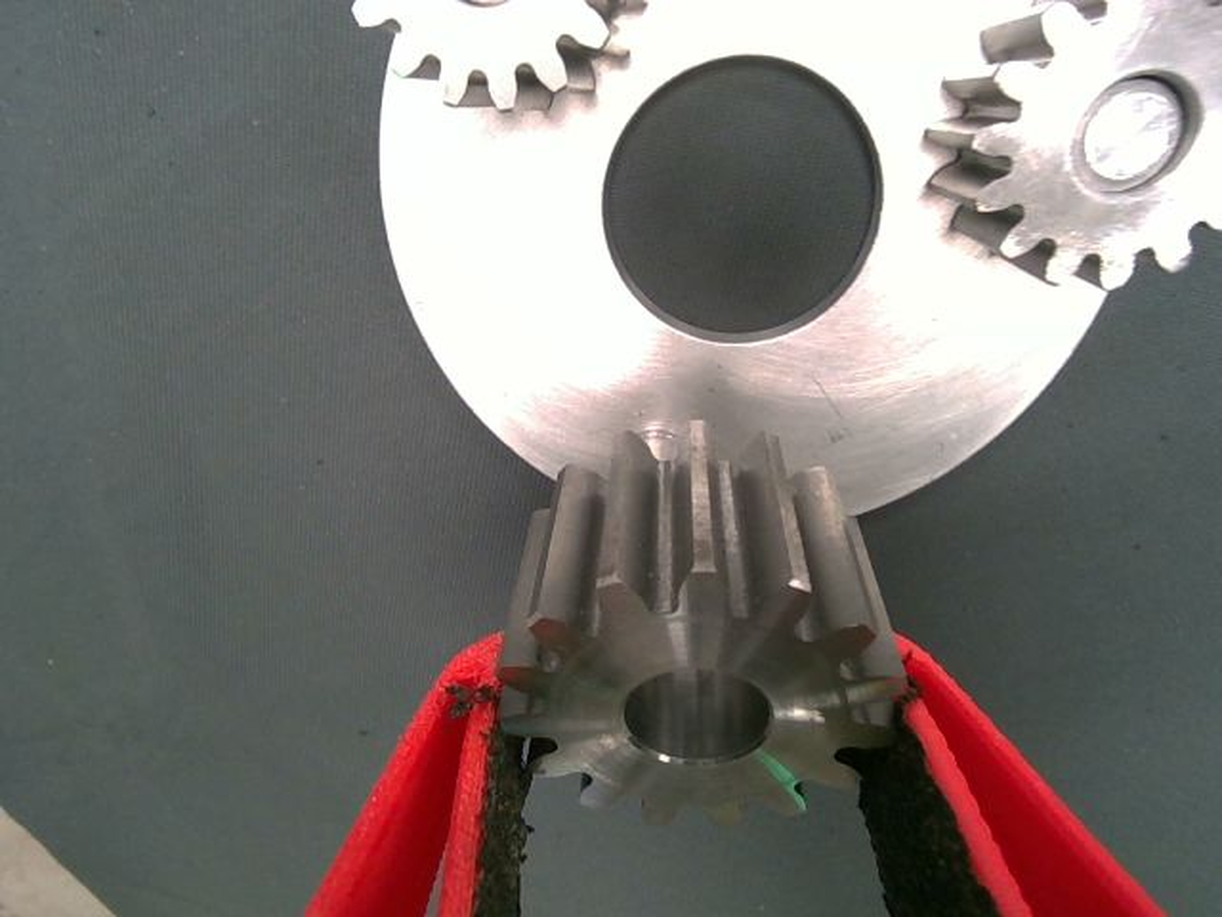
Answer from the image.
nearer the camera, the shiny round metal disc or the small silver-grey toothed gear at (697,650) ... The small silver-grey toothed gear
the small silver-grey toothed gear at (697,650) physical width ... 1.6 inches
